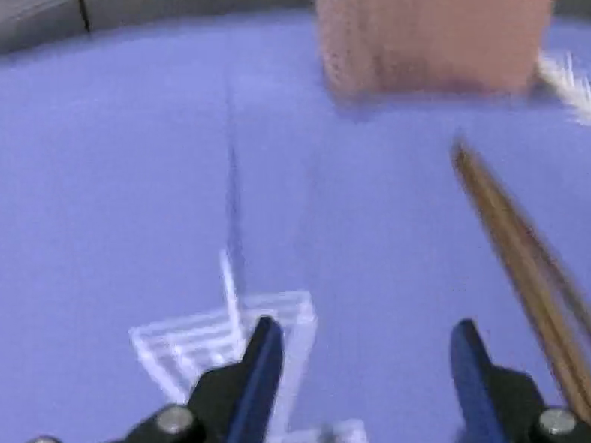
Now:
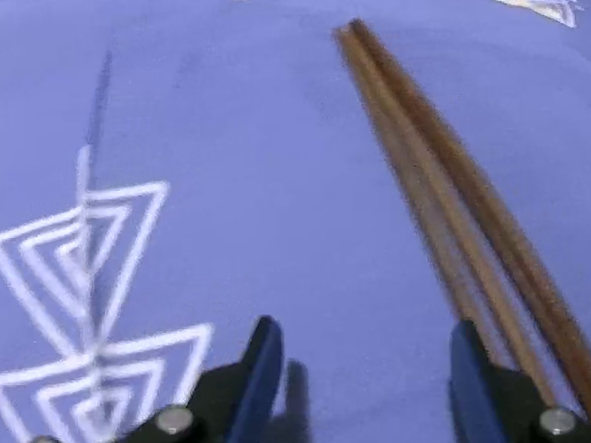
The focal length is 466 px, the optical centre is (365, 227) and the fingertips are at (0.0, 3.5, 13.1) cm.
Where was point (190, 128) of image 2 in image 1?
[326, 241]
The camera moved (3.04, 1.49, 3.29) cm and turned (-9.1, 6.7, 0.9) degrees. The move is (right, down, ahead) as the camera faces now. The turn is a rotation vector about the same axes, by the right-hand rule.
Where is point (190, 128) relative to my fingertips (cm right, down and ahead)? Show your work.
Same point in image 1: (326, 241)
Lens distortion: too large to triangulate
Depth by eye ≈ 19.2 cm
Right of the camera ≈ -7.7 cm
Down from the camera ≈ -4.4 cm
Offset = (right, down, depth) − fingertips = (-7.7, -4.4, 19.2) − (0.0, 3.5, 13.1) = (-7.7, -7.9, 6.1) cm
Between the fingers? no
